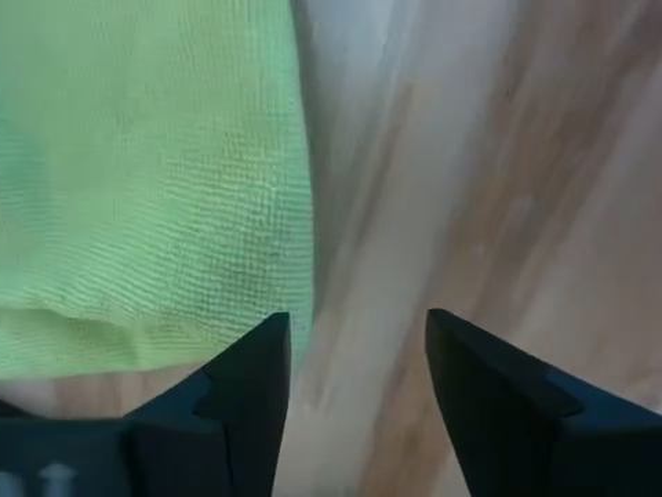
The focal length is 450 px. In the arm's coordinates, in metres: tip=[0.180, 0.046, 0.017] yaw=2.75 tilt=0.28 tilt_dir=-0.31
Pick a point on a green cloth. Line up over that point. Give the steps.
Green cloth: pixel (94, 149)
Spot straight below the gripper: (375, 280)
Offset right in the image ≈ -0.088 m
Offset up in the image ≈ 0.037 m
Image right, in the arm's axes = (cos(yaw), sin(yaw)) = (cos(2.75), sin(2.75)) = (-0.924, 0.382)
Image up, in the arm's axes = (-sin(yaw), cos(yaw)) = (-0.382, -0.924)
Move = offset right * image right + offset up * image up = -0.088 * (-0.924, 0.382) + 0.037 * (-0.382, -0.924) = (0.067, -0.068) m
New position = tip + move = (0.180, 0.046) + (0.067, -0.068) = (0.247, -0.022) m
Length of the move = sqrt(0.067^2 + (-0.068)^2) = 0.095 m
Already lined up (within 0.02 m)? 0.095 >= 0.02, so no
